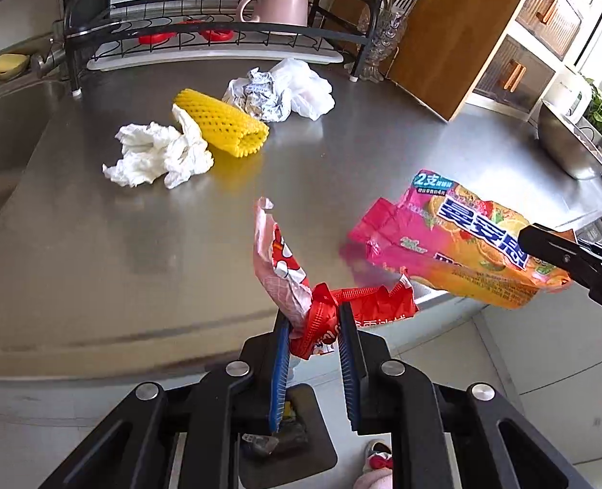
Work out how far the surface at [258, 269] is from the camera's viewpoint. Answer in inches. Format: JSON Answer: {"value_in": 4.5}
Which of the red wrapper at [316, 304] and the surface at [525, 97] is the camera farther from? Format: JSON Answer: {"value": "surface at [525, 97]"}
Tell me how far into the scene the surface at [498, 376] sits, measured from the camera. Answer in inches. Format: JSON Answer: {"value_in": 39.3}
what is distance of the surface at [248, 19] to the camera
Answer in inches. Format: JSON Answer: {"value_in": 13.8}
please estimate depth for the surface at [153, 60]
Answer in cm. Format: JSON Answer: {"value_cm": 28.2}
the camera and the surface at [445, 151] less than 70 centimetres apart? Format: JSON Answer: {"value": true}
